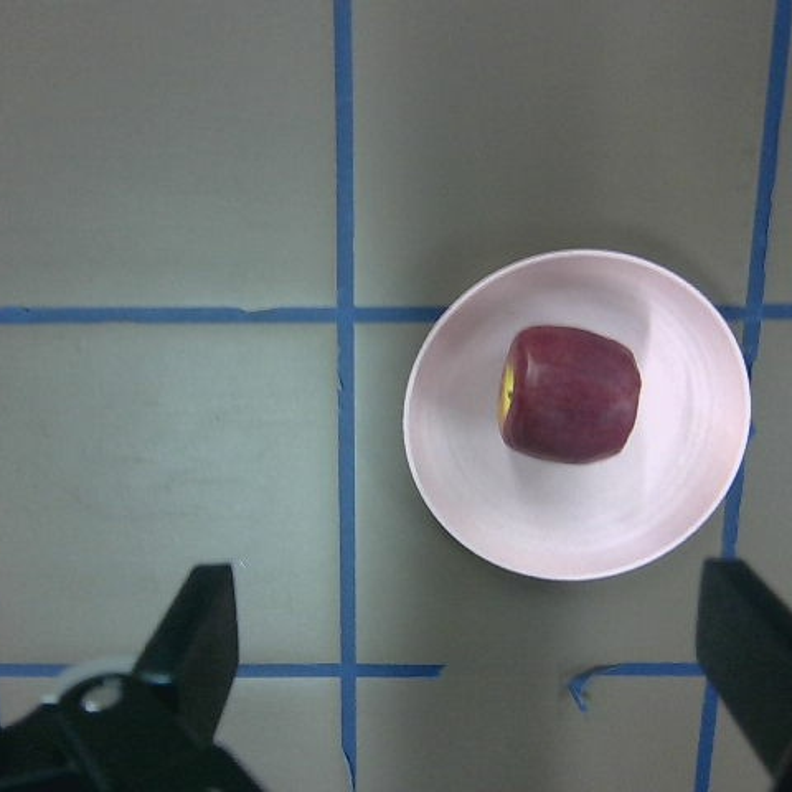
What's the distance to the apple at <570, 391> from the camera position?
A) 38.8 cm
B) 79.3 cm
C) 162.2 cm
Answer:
A
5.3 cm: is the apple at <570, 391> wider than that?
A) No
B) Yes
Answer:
B
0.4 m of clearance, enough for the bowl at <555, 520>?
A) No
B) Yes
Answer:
B
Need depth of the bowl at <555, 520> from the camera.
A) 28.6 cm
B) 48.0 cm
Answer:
B
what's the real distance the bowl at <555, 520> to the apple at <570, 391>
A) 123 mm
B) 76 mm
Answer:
A
